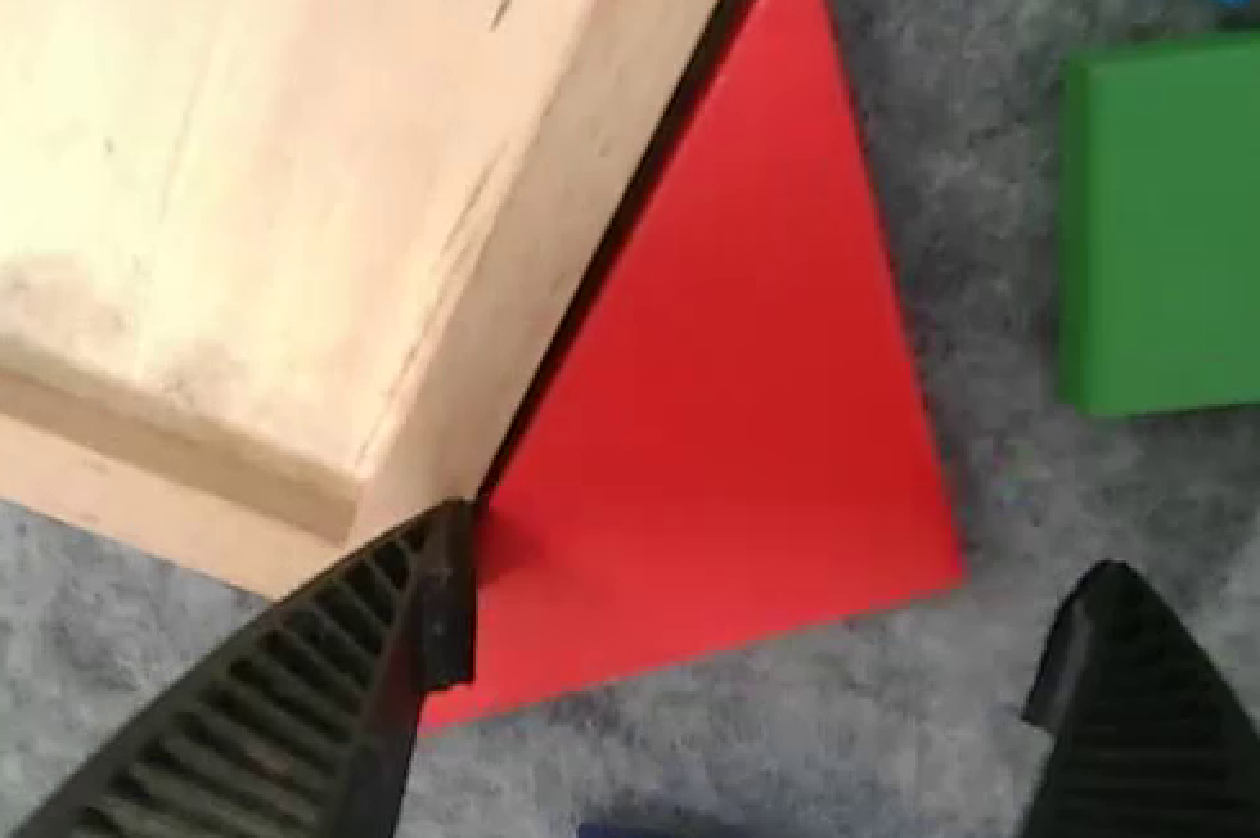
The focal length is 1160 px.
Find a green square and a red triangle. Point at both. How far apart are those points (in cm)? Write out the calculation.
Green square: at (1212, 181), depth ≈ 10.7 cm
Red triangle: at (721, 484), depth ≈ 11.8 cm
Gap across the image ≈ 5.2 cm
Depth gap = 11.8 − 10.7 = 1.1 cm
Straight-line distance = √(gap across the image² + depth gap²) = √(5.2² + 1.1²) = 5.3 cm
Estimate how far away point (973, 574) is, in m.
0.13
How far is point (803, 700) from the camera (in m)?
0.14
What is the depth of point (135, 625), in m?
0.14
